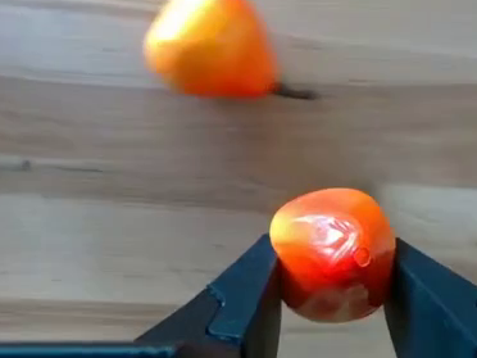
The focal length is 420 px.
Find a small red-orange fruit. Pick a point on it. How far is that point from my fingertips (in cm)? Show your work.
Where the fingertips would meet: pixel (328, 257), depth ≈ 11.0 cm
Small red-orange fruit: pixel (331, 254), depth ≈ 7.8 cm
Forward = object depth − fingertip depth = 7.8 − 11.0 = -3.2 cm
Right of the fingertips ≈ -0.2 cm
Down from the fingertips ≈ -0.6 cm
Straight-line distance = √(forward² + right² + down²) = √((-3.2)² + (-0.2)² + (-0.6)²) = 3.3 cm
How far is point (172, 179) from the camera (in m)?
0.12
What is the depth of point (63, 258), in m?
0.12
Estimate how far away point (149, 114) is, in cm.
12.1
